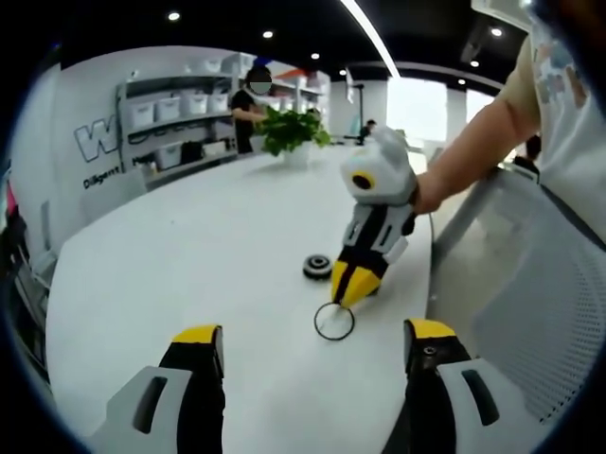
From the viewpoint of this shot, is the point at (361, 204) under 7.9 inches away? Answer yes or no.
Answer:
No.
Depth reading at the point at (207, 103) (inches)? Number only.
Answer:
69.3
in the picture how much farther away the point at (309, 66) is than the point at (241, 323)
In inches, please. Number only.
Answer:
128.1
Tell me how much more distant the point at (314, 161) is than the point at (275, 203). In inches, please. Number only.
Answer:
20.5
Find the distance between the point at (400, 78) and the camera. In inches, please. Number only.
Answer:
141.2
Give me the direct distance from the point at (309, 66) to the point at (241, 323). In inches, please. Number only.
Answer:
200.5
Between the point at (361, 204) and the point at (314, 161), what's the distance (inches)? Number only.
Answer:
34.0
